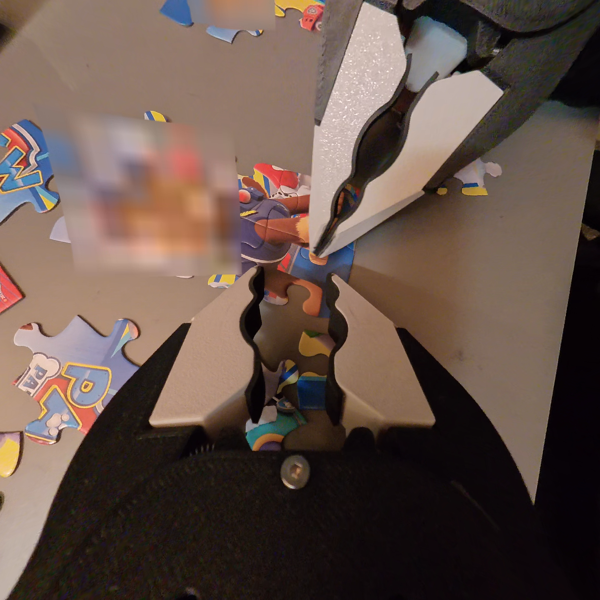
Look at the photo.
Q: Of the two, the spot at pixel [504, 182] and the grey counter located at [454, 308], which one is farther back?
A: The spot at pixel [504, 182]
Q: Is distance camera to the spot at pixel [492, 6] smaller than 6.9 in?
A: Yes
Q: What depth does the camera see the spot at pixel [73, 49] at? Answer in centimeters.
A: 17.2 cm
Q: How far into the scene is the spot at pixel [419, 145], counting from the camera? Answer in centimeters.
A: 10.9 cm
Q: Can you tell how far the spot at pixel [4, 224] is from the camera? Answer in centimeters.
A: 14.4 cm
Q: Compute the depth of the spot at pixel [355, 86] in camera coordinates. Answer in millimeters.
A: 104 mm
